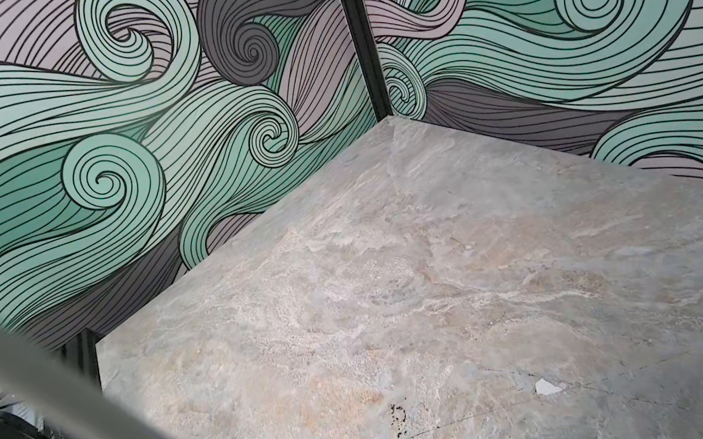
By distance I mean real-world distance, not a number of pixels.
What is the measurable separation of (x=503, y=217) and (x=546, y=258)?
0.088 m

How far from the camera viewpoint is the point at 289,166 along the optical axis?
2.638 feet

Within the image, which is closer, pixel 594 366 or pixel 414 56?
pixel 594 366

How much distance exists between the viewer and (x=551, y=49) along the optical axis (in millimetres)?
529

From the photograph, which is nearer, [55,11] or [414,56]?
[55,11]

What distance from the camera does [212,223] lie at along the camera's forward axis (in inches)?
29.16

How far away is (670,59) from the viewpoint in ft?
1.420

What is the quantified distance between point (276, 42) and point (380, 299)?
50.0 centimetres

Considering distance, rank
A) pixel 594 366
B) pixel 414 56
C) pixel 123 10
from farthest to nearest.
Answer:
pixel 414 56
pixel 123 10
pixel 594 366

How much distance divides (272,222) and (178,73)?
281mm

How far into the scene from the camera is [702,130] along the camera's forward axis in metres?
0.440

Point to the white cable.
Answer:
(119, 422)

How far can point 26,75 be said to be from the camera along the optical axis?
52.4 centimetres

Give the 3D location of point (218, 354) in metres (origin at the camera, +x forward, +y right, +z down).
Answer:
(0.501, -0.185, 0.178)

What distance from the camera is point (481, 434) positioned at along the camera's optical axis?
323 mm

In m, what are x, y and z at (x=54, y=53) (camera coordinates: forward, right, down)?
(0.536, -0.422, -0.218)

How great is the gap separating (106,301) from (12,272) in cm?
14.2

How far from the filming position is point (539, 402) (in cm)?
32.7
